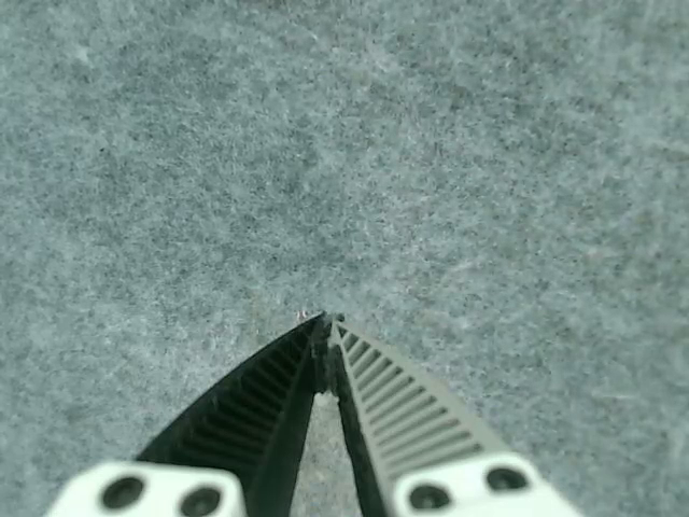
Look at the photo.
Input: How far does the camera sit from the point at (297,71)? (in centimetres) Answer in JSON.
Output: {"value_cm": 14.3}
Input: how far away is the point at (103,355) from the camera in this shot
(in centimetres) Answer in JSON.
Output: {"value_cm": 15.1}
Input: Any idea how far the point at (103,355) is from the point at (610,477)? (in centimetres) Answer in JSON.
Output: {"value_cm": 15.7}
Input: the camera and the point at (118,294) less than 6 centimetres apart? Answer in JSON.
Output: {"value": false}
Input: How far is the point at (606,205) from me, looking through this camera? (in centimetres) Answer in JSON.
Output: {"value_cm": 14.0}
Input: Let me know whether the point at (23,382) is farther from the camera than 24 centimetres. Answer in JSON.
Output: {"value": false}
